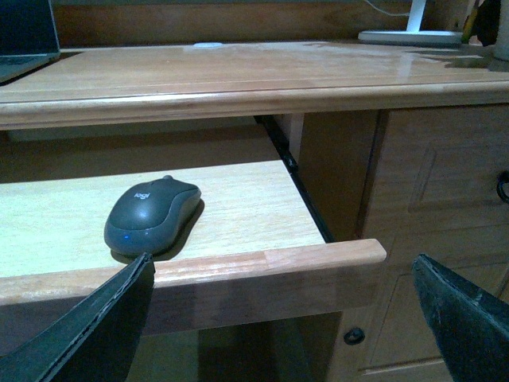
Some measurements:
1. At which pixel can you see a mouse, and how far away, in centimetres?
x=152, y=215, 21.7cm
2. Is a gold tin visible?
no
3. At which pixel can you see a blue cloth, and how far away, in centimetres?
not found
